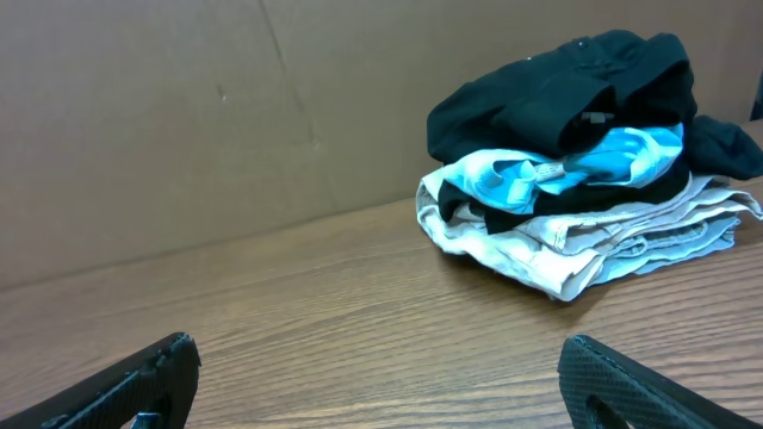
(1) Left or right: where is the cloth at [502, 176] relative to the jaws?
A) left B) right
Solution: B)
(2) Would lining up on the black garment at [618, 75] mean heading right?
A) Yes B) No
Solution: A)
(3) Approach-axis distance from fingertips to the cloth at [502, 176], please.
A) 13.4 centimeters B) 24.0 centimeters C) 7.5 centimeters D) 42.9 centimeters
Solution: B)
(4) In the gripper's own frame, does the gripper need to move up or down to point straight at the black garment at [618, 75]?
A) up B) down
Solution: A)
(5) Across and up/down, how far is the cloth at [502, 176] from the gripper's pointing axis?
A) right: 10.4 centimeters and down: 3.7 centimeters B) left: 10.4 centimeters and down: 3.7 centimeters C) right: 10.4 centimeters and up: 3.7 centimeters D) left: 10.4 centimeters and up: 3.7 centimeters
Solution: A)
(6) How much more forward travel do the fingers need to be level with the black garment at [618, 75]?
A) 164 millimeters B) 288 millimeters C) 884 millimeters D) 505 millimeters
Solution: B)
